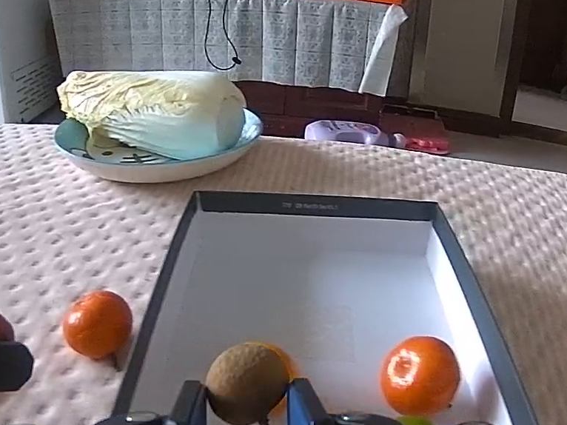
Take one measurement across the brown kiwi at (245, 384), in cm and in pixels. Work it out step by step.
Real size ≈ 2.4 cm
Edge pixels: (224, 421), (268, 344)
Size in pixels = √((268 - 224)² + (421 - 344)²) = 89 px
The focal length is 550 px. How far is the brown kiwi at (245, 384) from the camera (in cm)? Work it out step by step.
Distance = focal length · real size / size in pixels = 550 · 2.4 / 89 = 14.8 cm
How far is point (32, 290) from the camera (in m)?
0.349
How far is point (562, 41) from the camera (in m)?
2.822
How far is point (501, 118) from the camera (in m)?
2.045
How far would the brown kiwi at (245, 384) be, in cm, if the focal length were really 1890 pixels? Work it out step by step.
Distance = focal length · real size / size in pixels = 1890 · 2.4 / 89 = 51.0 cm
